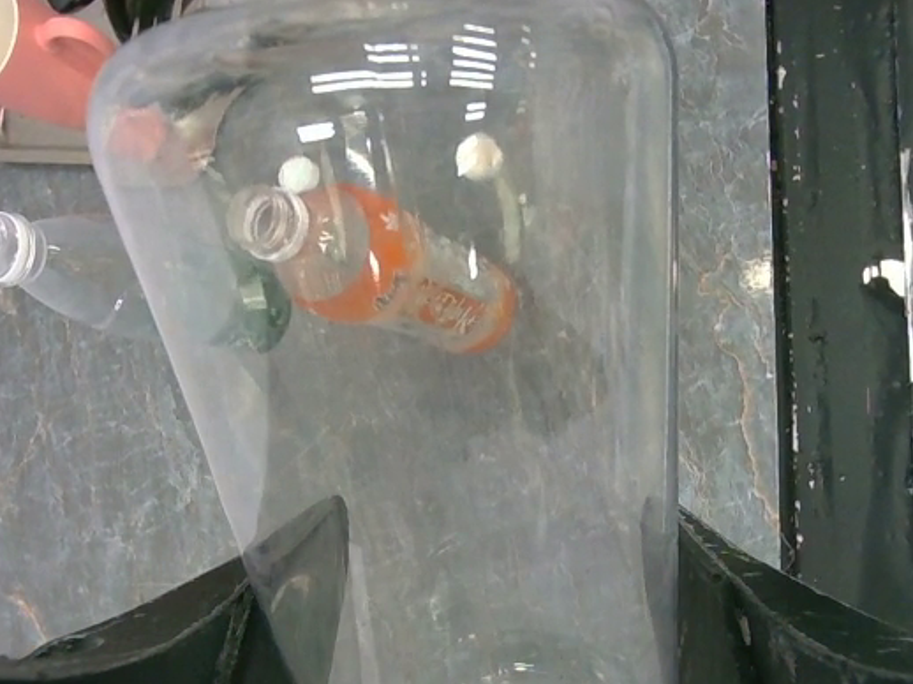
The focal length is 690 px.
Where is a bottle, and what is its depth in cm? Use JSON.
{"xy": [67, 261], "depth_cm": 31.9}
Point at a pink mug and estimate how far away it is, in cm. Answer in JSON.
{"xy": [29, 59], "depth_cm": 48.0}
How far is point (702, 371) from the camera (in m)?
0.41
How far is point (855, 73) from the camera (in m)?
0.38
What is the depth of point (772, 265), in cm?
39.5
